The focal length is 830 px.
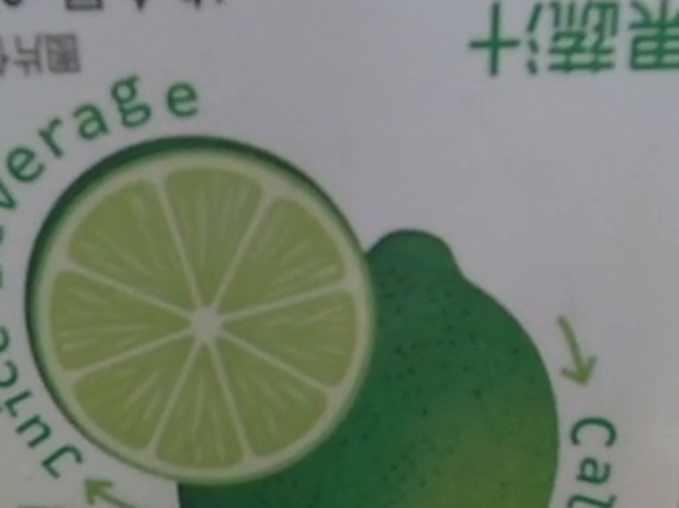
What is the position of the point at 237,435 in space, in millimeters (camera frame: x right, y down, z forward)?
(-7, 13, 58)

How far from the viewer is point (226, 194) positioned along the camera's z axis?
54 mm

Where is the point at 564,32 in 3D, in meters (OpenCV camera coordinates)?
(0.014, -0.014, 0.052)

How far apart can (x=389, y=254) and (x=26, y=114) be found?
25mm

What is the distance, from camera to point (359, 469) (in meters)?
0.059

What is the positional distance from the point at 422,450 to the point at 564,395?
1.1 centimetres

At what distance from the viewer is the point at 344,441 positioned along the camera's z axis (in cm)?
5.9

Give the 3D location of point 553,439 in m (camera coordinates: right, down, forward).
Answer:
(0.015, 0.013, 0.059)

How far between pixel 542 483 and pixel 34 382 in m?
0.037

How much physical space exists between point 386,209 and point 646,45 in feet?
0.063

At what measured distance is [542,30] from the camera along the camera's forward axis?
0.171ft

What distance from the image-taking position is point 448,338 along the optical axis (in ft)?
0.187

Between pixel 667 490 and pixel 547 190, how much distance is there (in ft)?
0.081

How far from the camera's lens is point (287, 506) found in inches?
2.34

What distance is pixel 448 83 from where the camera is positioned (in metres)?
0.053

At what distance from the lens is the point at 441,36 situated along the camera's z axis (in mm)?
52

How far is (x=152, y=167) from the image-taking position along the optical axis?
5.3cm
